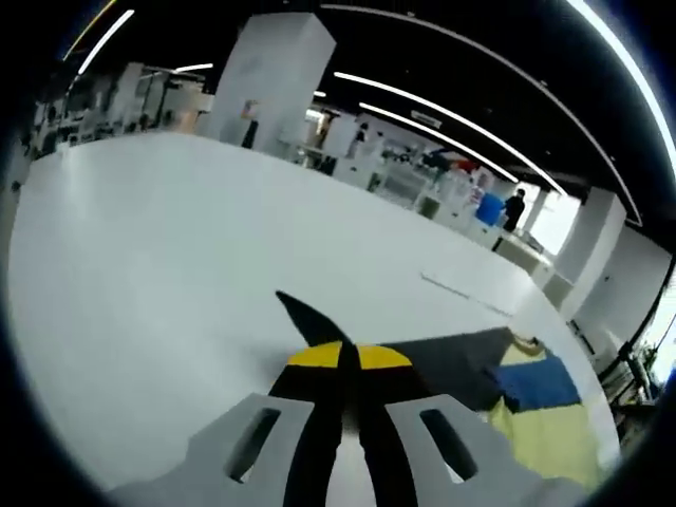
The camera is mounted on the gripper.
Can you tell how far the surface at <515, 149> is from the camera? Give it in centimeters. Round it. Use a full sentence. Along the camera's viewing axis, the surface at <515, 149> is 403 cm out.
Compute the depth of the surface at <250, 173> in camera coordinates. Give it in centimeters. Round it. Use a full sentence. Along the camera's viewing axis, the surface at <250, 173> is 69 cm out.
Between the surface at <495, 138> and the surface at <286, 78>, which is further from where the shot was taken? Use a full sentence. Comparing the surface at <286, 78> with the surface at <495, 138>, the object at greater depth is the surface at <495, 138>.
Length of the straight line joining the surface at <249, 144> and the surface at <438, 194>? Give it in centimeters. Round it. Use a full sentence. distance from the surface at <249, 144> to the surface at <438, 194> is roughly 227 cm
Check whether the surface at <323, 188> lies at a greater depth than the surface at <438, 194>. no
Find the real distance, not the image one, between the surface at <515, 149> and the surface at <495, 138>. Give it in centimeters. Round it. Use a full sentence. The estimated distance from the surface at <495, 138> to the surface at <515, 149> is 75 cm.
